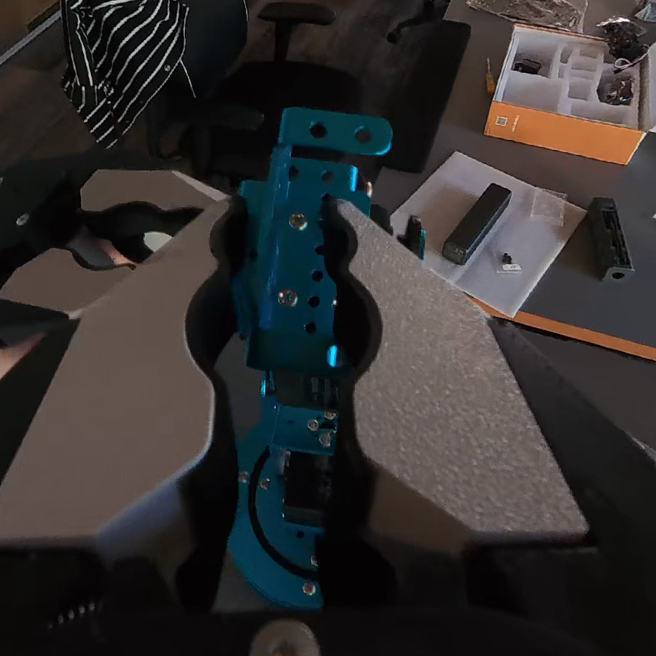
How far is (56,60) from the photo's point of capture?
265.2cm

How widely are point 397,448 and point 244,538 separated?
31.3cm

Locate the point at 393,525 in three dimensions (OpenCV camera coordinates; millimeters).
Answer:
(7, 23, 74)

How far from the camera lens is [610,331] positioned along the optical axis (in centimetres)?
94.3

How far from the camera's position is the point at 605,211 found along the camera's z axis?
1.033m

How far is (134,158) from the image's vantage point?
0.234 metres

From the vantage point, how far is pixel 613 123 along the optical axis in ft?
3.817

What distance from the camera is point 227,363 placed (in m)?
0.488

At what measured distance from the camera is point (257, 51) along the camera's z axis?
264.3 centimetres

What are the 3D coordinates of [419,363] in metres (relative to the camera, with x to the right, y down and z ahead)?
(0.013, 0.004, 0.088)

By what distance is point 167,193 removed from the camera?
0.697 ft

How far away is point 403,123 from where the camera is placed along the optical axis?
120.9 cm

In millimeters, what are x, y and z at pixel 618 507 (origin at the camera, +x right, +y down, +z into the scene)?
(33, 20, 72)
